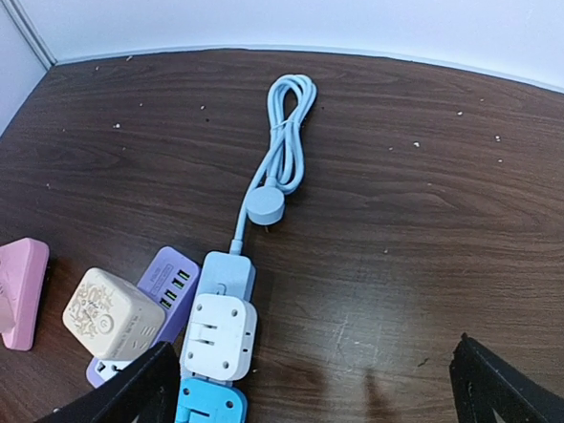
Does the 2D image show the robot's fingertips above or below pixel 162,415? above
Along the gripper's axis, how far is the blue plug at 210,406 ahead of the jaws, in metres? 0.054
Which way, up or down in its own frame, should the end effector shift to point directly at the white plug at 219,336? down
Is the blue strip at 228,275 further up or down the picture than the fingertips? up
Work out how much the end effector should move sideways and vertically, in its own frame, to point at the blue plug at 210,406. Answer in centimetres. 7.6 to the left, 13.9 down
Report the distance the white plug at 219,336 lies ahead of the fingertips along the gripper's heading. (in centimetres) 9.3
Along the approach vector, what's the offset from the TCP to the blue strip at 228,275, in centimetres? 15.4
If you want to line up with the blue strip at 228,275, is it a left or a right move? left
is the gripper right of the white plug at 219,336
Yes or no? yes
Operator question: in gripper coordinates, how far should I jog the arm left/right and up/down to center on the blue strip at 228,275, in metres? 0.073 to the left, 0.087 down
